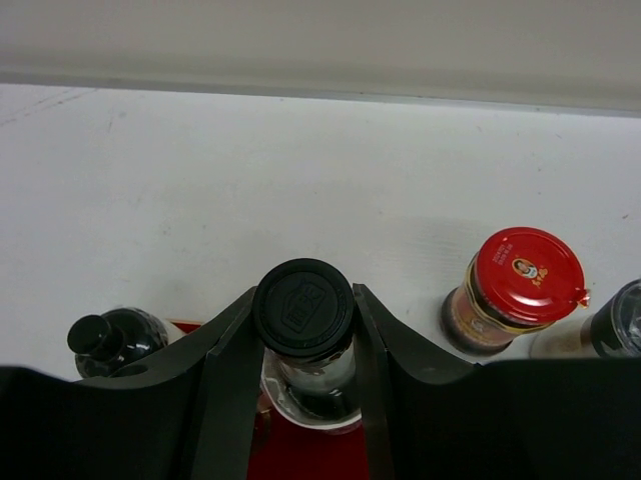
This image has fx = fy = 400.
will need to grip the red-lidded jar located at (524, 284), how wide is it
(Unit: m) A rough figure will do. I'd put it at 0.06 metres.
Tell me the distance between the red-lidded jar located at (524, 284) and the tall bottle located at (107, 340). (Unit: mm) ~260 millimetres
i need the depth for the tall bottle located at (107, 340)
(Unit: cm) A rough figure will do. It's 24 centimetres away.
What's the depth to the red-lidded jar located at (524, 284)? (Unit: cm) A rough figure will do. Close to 24 centimetres.
